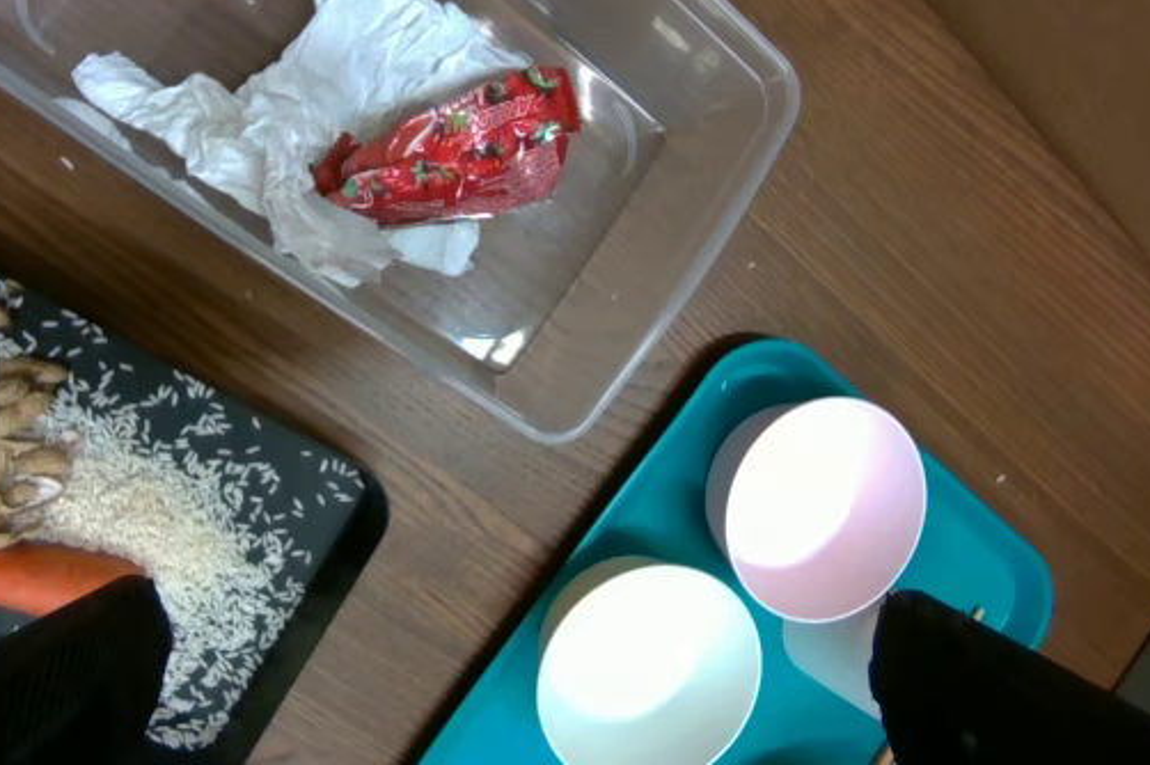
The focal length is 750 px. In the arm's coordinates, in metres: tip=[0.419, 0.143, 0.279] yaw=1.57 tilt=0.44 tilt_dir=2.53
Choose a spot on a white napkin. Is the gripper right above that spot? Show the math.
White napkin: pixel (390, 51)
Spot straight below the gripper: (368, 366)
Gap right in the image ≈ 0.009 m
Gap up in the image ≈ 0.144 m
Image right, in the arm's axes = (cos(yaw), sin(yaw)) = (cos(1.57), sin(1.57)) = (0.001, 1.000)
Image up, in the arm's axes = (-sin(yaw), cos(yaw)) = (-1.000, 0.001)
Move = gap right · image right + gap up · image up = 0.009 · (0.001, 1.000) + 0.144 · (-1.000, 0.001) = (-0.144, 0.009) m
Target = tip + move = (0.419, 0.143) + (-0.144, 0.009) = (0.275, 0.152) m
Length of the move = √((-0.144)² + 0.009²) = 0.144 m
Lined up (within 0.02 m)? 0.144 ≥ 0.02, so no
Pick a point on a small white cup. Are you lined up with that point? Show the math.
Small white cup: pixel (649, 637)
Spot straight below the gripper: (368, 366)
Gap right in the image ≈ 0.149 m
Gap up in the image ≈ -0.150 m
Image right, in the arm's axes = (cos(yaw), sin(yaw)) = (cos(1.57), sin(1.57)) = (0.001, 1.000)
Image up, in the arm's axes = (-sin(yaw), cos(yaw)) = (-1.000, 0.001)
Move = gap right · image right + gap up · image up = 0.149 · (0.001, 1.000) + (-0.150) · (-1.000, 0.001) = (0.150, 0.149) m
Target = tip + move = (0.419, 0.143) + (0.150, 0.149) = (0.569, 0.292) m
Length of the move = √(0.150² + 0.149²) = 0.211 m
Lined up (within 0.02 m)? 0.211 ≥ 0.02, so no
